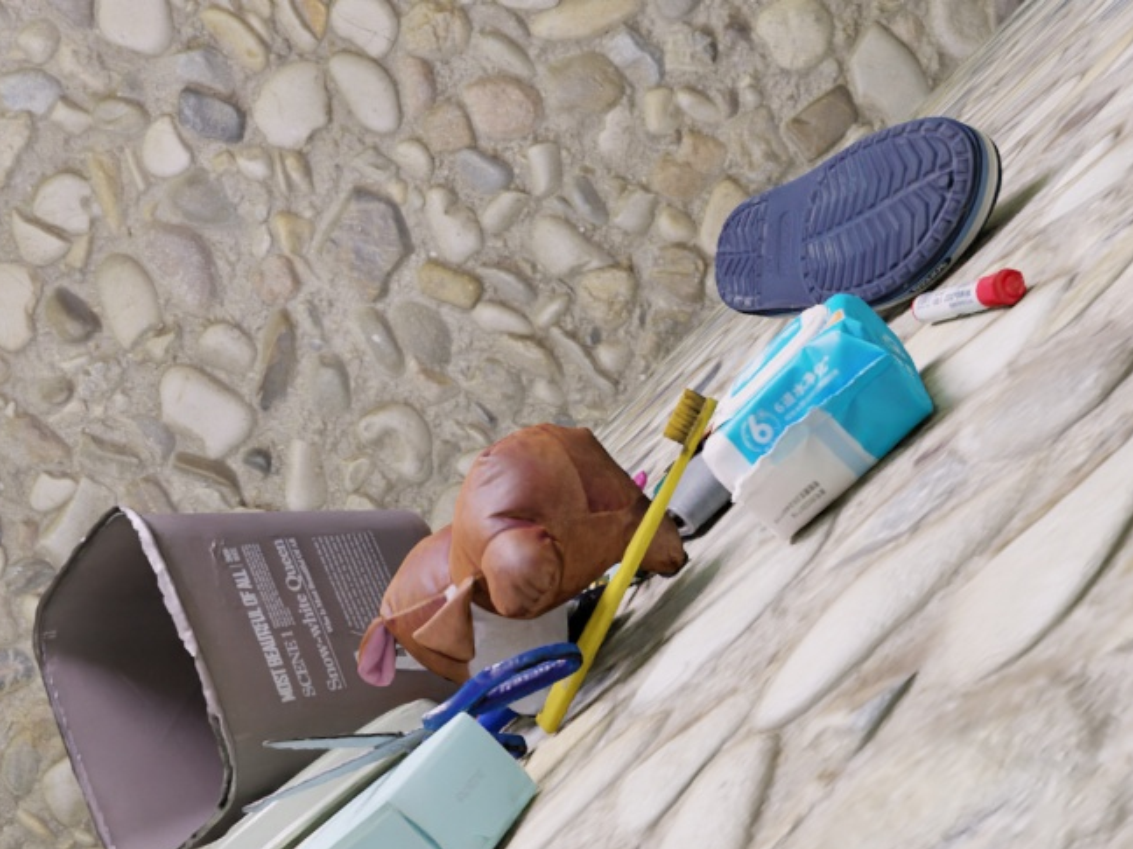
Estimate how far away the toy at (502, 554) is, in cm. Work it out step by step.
Edge pixels: (365, 681), (674, 523)
Actual size across the view ≈ 18.1 cm
Size in the image = sqrt((674 - 365)^2 + (681 - 523)^2) = 347 px
Focal length ≈ 1610 px
Distance from the camera = focal length * actual size / size in the image = 1610 * 18.1 / 347 = 84.0 cm
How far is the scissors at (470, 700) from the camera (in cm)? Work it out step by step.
Edge pixels: (244, 811), (581, 655)
Actual size across the view ≈ 17.0 cm
Size in the image = sqrt((581 - 244)^2 + (811 - 655)^2) = 371 px
Distance from the camera = focal length * actual size / size in the image = 1610 * 17.0 / 371 = 73.8 cm
